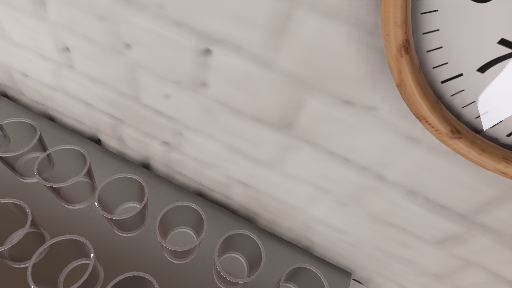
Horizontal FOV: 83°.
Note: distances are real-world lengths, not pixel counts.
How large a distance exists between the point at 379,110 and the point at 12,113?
0.67 metres

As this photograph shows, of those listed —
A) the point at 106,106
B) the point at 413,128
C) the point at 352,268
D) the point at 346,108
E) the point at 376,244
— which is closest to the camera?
the point at 413,128

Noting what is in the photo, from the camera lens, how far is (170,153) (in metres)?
0.49

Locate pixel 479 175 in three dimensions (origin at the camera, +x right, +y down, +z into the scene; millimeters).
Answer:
(216, 31, 281)

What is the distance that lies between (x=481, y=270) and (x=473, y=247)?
2.63 inches

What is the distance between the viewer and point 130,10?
30.9 centimetres

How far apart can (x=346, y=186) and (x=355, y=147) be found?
0.07 meters

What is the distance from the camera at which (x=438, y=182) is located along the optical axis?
0.998 ft

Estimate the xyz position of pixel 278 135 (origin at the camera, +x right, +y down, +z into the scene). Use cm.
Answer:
(2.8, -1.0, 35.8)

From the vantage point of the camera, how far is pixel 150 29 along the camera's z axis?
31.2cm

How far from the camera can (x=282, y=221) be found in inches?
19.72

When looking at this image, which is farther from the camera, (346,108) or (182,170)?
(182,170)

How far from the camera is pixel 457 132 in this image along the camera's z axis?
0.21 meters

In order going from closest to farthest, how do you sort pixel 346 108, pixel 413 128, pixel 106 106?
pixel 413 128 < pixel 346 108 < pixel 106 106

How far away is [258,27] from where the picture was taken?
26.1 centimetres

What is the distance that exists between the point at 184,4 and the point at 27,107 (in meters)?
0.52

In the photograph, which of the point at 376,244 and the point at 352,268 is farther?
the point at 352,268

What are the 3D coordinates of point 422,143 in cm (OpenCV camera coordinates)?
(16.2, 0.0, 28.2)

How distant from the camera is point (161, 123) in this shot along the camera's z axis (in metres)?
0.44

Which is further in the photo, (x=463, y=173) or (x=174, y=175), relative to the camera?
(x=174, y=175)

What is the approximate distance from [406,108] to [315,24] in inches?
4.33

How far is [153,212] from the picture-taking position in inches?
20.46

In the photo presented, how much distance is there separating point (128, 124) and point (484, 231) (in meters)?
0.52
